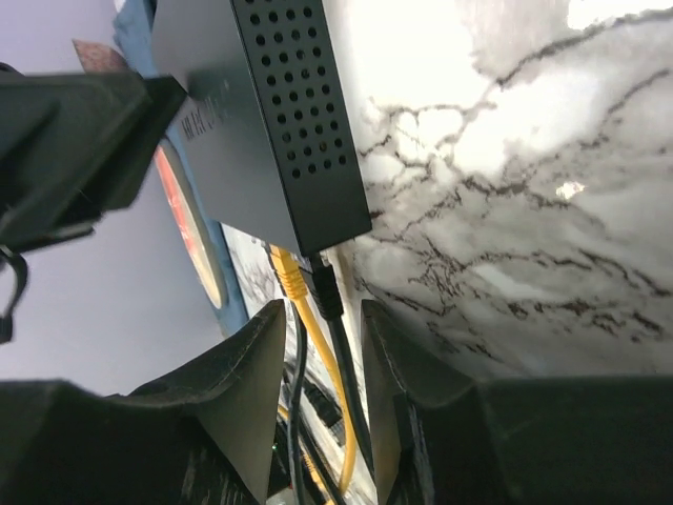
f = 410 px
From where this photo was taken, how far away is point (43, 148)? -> 16.5 centimetres.
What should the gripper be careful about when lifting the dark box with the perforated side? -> Avoid tugging the attached cables.
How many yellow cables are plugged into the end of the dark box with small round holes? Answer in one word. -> One
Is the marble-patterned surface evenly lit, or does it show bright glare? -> It shows bright patches of glare near the top and right.
